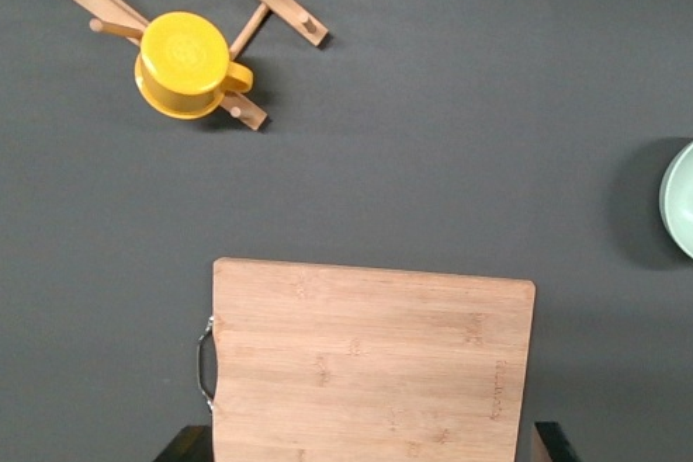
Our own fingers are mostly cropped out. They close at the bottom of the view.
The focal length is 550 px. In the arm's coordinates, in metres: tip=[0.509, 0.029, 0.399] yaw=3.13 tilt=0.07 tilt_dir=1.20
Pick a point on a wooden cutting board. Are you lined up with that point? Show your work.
Wooden cutting board: pixel (363, 374)
Spot straight below the gripper: (408, 253)
Offset right in the picture ≈ -0.051 m
Offset up in the picture ≈ -0.128 m
Picture right, in the arm's axes = (cos(yaw), sin(yaw)) = (cos(3.13), sin(3.13)) = (-1.000, 0.012)
Picture up, in the arm's axes = (-sin(yaw), cos(yaw)) = (-0.012, -1.000)
Move = offset right · picture right + offset up · picture up = -0.051 · (-1.000, 0.012) + (-0.128) · (-0.012, -1.000) = (0.053, 0.127) m
New position = tip + move = (0.509, 0.029) + (0.053, 0.127) = (0.562, 0.156) m
Distance to move = √(0.053² + 0.127²) = 0.138 m
Lined up (within 0.02 m)? 0.138 ≥ 0.02, so no
